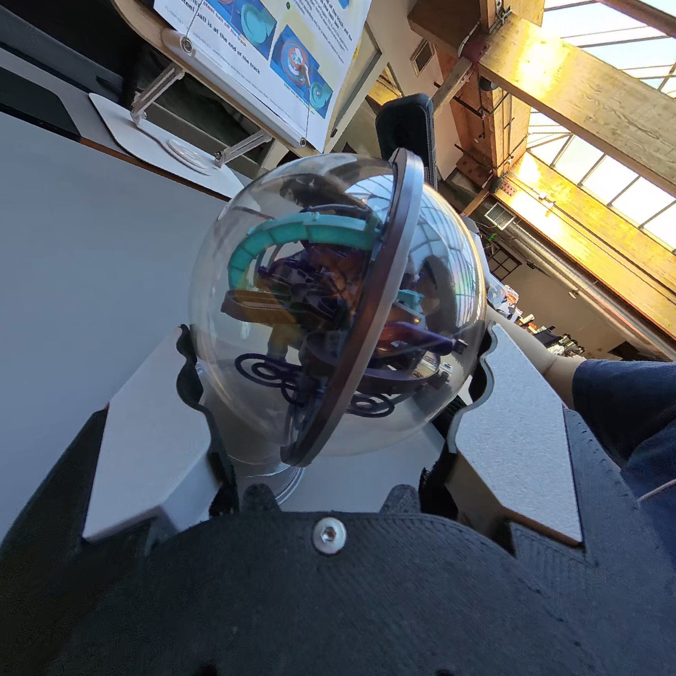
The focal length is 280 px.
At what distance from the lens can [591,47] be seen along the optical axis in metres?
4.321

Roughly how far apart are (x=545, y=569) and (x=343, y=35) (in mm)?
642

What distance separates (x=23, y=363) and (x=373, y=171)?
0.190 metres

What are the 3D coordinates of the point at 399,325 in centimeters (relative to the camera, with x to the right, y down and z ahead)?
(2.1, -0.4, 9.8)

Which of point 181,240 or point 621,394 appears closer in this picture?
point 181,240

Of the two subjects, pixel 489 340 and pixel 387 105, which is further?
pixel 387 105

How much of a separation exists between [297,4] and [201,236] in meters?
0.338

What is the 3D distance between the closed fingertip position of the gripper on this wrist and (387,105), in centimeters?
18.8

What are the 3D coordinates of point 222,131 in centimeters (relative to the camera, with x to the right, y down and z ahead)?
(-167.8, -300.2, 411.6)

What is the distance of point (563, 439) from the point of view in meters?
0.071

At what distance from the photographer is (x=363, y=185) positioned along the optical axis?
0.349ft

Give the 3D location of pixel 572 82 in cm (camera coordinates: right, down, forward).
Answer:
(280.2, -305.9, 339.2)

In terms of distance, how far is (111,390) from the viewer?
0.160 meters

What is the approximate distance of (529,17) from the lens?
3.921 metres

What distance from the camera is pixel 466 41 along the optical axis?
384.3 cm

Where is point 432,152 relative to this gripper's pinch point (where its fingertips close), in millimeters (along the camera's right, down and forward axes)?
(81, -142, 87)

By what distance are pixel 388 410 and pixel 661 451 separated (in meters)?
0.334

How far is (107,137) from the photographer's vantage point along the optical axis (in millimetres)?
354

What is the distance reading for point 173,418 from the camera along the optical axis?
77 mm

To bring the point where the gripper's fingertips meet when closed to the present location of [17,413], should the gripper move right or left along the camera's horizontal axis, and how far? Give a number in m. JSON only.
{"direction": "left", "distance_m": 0.144}

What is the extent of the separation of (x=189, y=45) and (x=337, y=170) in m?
0.346

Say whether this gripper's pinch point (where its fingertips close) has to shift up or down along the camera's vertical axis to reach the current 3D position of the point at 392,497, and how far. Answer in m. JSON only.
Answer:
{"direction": "down", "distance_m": 0.048}

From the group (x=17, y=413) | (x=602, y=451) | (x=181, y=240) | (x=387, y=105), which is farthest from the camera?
(x=181, y=240)

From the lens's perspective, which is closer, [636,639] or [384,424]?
[636,639]

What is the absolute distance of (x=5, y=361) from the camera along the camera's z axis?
0.138m

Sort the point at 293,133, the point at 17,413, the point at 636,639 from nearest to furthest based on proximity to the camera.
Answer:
the point at 636,639
the point at 17,413
the point at 293,133
